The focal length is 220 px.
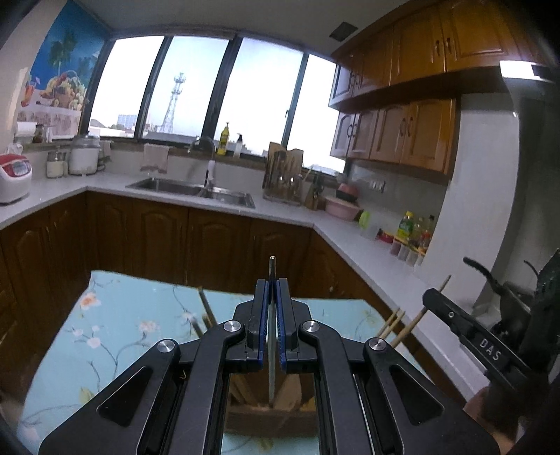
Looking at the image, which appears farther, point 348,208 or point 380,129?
point 348,208

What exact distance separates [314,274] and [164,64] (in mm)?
2114

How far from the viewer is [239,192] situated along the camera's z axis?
1.619m

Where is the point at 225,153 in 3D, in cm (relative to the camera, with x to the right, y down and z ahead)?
(-34.8, -60.7, 161.1)

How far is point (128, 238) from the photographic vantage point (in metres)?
1.094

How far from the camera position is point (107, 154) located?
1.327 meters

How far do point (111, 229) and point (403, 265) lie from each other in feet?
5.297

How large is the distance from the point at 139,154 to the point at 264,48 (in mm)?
1450

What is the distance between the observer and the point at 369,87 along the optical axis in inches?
40.50

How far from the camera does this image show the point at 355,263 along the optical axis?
79.8 cm

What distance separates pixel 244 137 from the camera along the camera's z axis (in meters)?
1.704

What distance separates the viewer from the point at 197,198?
1.200 meters

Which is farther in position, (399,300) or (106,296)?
(399,300)

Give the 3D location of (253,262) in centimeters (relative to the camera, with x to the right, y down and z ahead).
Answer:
(-9.6, 19.5, 128.3)

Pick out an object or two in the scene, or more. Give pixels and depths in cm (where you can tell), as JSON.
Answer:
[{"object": "thin metal chopstick", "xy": [272, 336]}, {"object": "white counter", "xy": [287, 217], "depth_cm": 126.4}, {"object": "rice cooker", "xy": [14, 176]}, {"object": "wooden utensil holder", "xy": [269, 416]}, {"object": "sink", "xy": [192, 187], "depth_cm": 147.0}, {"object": "light blue floral cloth", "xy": [115, 336], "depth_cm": 28.9}]

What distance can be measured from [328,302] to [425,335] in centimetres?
30.6

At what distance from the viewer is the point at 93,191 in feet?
3.144

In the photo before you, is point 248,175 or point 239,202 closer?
point 239,202
